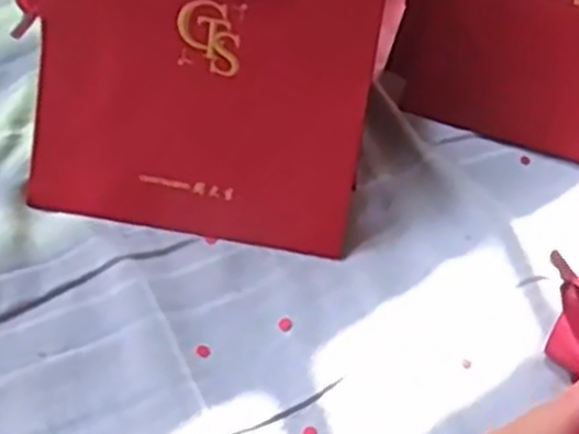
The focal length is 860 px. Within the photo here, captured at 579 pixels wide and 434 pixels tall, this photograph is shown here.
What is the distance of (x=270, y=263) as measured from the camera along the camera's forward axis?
1.270 ft

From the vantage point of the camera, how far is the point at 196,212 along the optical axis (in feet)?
1.277

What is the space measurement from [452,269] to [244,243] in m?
0.094

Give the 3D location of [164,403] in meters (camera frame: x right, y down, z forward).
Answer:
(-0.048, 0.072, 0.342)

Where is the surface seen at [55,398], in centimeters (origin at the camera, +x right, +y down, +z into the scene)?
(-8.9, 6.9, 34.4)

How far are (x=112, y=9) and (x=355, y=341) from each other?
6.80 inches

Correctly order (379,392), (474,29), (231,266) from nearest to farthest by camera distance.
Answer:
(379,392), (231,266), (474,29)

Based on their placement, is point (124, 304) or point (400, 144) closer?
point (124, 304)

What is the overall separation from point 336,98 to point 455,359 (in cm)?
12.1

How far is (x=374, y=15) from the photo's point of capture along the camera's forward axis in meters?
0.356

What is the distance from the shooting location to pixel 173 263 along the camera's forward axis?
1.256 feet

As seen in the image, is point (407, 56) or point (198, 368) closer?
point (198, 368)

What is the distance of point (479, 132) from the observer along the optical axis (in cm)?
44.1

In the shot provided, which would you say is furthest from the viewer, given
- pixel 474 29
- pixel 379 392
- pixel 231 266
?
pixel 474 29

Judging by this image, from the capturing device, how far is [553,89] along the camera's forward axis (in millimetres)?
429

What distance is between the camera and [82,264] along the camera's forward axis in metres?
0.381

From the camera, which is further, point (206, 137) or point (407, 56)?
point (407, 56)

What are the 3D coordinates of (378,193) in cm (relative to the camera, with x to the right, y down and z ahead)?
(4.3, -1.1, 41.2)

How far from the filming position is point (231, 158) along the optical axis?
0.382 metres

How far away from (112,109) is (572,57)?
0.226 metres

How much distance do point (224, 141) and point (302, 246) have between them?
5.7 cm

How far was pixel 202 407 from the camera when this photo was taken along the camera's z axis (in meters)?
0.343

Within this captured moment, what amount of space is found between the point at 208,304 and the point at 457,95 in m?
0.171
